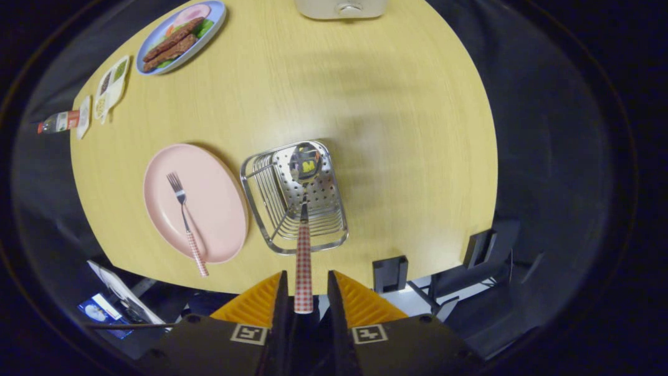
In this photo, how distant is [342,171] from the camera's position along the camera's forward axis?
0.788ft

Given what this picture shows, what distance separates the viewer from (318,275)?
0.28 meters

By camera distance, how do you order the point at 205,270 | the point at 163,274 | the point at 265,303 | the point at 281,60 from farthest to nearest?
the point at 163,274 > the point at 205,270 > the point at 281,60 > the point at 265,303

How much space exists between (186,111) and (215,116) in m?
0.06

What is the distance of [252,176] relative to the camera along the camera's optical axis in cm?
24.3

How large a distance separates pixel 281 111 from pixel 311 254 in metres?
0.22

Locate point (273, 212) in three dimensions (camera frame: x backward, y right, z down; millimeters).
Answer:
(-253, -79, 37)

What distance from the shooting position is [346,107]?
223mm

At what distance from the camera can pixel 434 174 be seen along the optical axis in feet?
0.79

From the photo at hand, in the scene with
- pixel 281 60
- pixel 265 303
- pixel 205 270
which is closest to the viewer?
pixel 265 303

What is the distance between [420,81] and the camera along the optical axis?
0.21 m

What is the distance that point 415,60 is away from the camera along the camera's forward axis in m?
0.20

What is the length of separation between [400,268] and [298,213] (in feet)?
0.58

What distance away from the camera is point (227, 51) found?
193 millimetres

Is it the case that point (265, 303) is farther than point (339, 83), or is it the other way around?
point (339, 83)

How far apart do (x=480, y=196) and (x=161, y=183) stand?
505 mm

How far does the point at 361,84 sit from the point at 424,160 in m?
0.13

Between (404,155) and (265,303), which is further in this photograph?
(404,155)

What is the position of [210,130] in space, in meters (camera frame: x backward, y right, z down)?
(-0.224, -0.166, -0.091)

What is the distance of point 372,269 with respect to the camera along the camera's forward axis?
0.893ft

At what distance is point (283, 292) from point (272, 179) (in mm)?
169

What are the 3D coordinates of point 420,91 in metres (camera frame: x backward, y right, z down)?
(-0.216, 0.117, -0.142)
